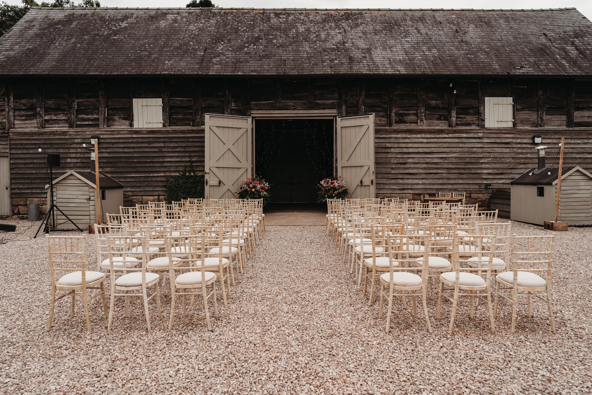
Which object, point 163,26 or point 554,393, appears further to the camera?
point 163,26

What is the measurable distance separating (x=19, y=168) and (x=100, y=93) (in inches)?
141

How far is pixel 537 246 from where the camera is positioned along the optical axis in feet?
20.3

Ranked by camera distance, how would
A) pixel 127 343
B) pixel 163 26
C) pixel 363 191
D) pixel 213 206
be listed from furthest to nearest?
pixel 163 26, pixel 363 191, pixel 213 206, pixel 127 343

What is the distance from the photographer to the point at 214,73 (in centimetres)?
994

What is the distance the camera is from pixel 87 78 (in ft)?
33.4

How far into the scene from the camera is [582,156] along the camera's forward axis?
1058cm

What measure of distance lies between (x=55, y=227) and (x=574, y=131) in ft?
52.3

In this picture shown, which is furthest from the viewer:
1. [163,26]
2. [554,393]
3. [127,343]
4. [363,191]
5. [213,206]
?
[163,26]

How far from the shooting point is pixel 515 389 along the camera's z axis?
2156mm

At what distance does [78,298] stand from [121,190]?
275 inches

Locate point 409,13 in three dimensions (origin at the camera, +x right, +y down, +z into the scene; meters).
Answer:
(4.47, -7.24, 12.61)

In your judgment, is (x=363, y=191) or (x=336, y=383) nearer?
(x=336, y=383)

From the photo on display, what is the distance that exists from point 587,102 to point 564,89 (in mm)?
926

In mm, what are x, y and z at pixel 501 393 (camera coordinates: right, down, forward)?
(1353, 1294, 2119)

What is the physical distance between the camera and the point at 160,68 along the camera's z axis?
10031 millimetres

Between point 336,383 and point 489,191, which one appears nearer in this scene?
point 336,383

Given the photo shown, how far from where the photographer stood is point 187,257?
427 centimetres

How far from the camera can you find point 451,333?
114 inches

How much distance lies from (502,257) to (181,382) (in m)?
5.83

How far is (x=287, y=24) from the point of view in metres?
12.1

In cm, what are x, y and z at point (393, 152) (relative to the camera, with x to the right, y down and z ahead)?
(323, -150, 1063)

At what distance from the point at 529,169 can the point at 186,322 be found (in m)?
11.4
